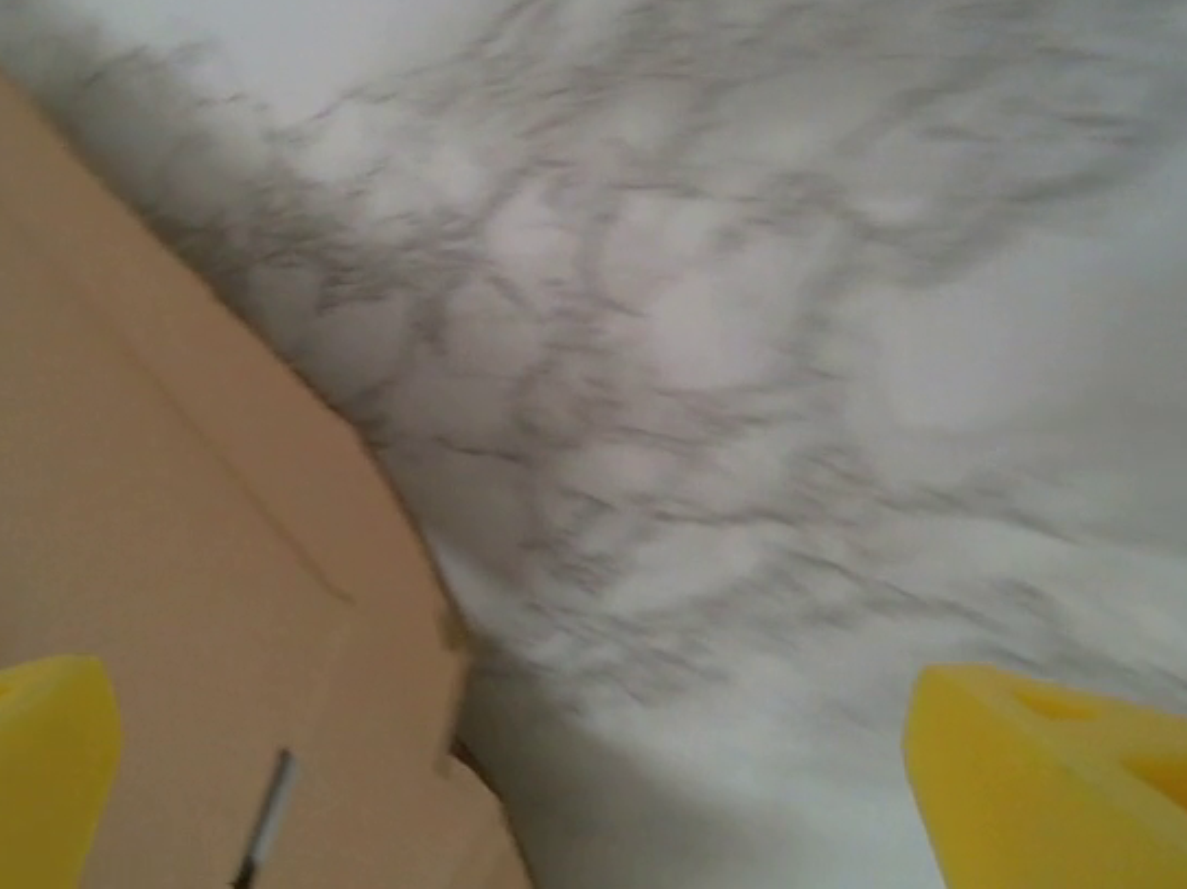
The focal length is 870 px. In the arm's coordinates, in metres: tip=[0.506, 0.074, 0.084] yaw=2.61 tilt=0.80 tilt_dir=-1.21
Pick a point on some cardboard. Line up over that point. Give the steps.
Cardboard: at (119, 485)
Spot straight below the gripper: (762, 595)
Error right in the picture ≈ -0.208 m
Error up in the picture ≈ 0.005 m
Picture right, in the arm's axes = (cos(yaw), sin(yaw)) = (cos(2.61), sin(2.61)) = (-0.862, 0.507)
Picture up, in the arm's axes = (-sin(yaw), cos(yaw)) = (-0.507, -0.862)
Move = error right × picture right + error up × picture up = -0.208 × (-0.862, 0.507) + 0.005 × (-0.507, -0.862) = (0.177, -0.110) m
Goal = tip + move = (0.506, 0.074) + (0.177, -0.110) = (0.683, -0.036) m
Length of the move = √(0.177² + (-0.110)²) = 0.208 m
Already lined up (within 0.02 m)? 0.208 ≥ 0.02, so no
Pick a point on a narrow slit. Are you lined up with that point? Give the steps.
Narrow slit: at (283, 774)
Spot straight below the gripper: (762, 595)
Error right in the picture ≈ -0.128 m
Error up in the picture ≈ -0.065 m
Picture right, in the arm's axes = (cos(yaw), sin(yaw)) = (cos(2.61), sin(2.61)) = (-0.862, 0.507)
Picture up, in the arm's axes = (-sin(yaw), cos(yaw)) = (-0.507, -0.862)
Move = error right × picture right + error up × picture up = -0.128 × (-0.862, 0.507) + (-0.065) × (-0.507, -0.862) = (0.143, -0.009) m
Goal = tip + move = (0.506, 0.074) + (0.143, -0.009) = (0.649, 0.065) m
Length of the move = √(0.143² + (-0.009)²) = 0.143 m
Lined up (within 0.02 m)? 0.143 ≥ 0.02, so no
